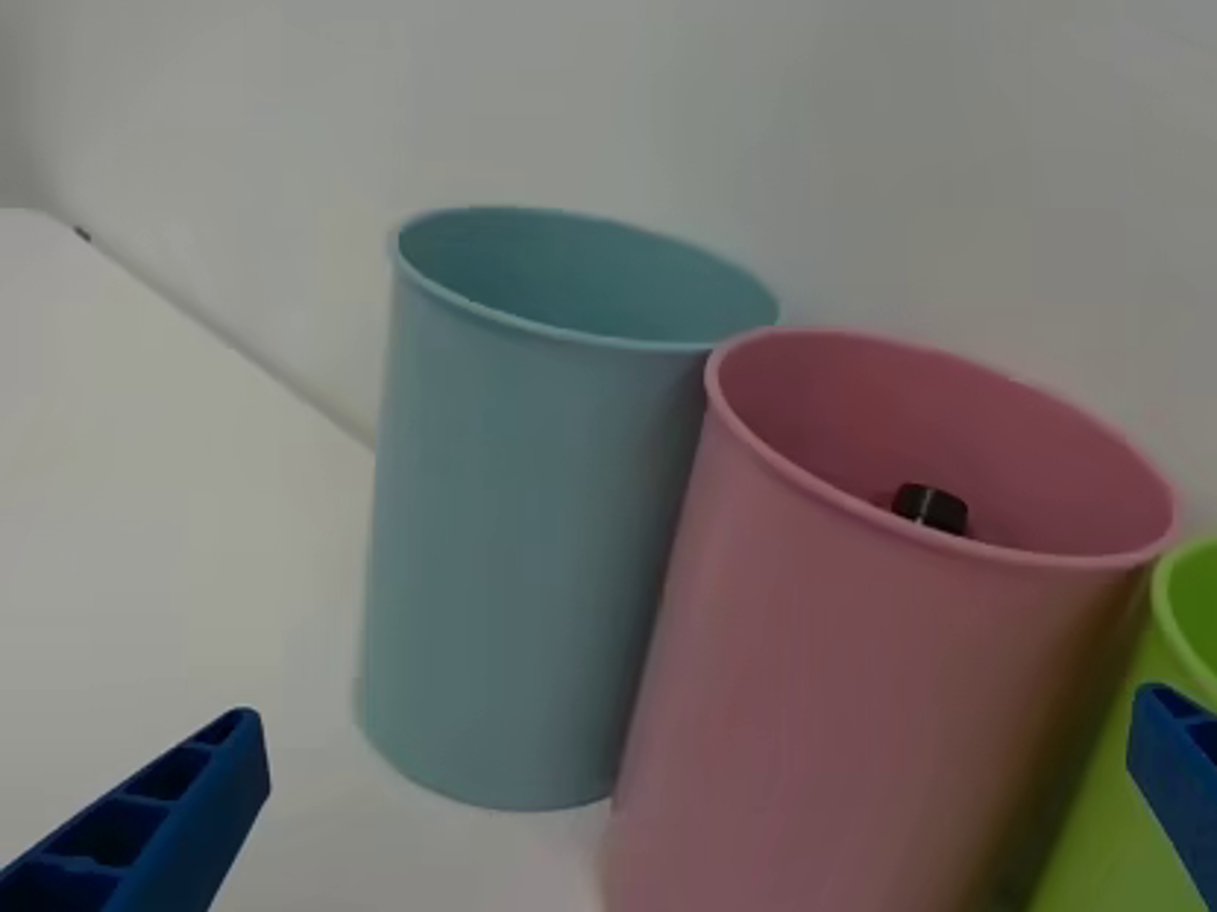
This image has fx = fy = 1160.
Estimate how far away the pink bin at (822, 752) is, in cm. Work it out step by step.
Physical size: about 14.0 cm
Edge pixels: (663, 600), (1031, 789)
Size in pixels = sqrt((1031 - 663)^2 + (789 - 600)^2) = 414 px
Depth = focal length * physical size / size in pixels = 1160 * 14.0 / 414 = 39.2 cm
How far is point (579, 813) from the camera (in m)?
0.511
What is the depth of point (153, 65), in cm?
85.6
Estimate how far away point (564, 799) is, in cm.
50.5
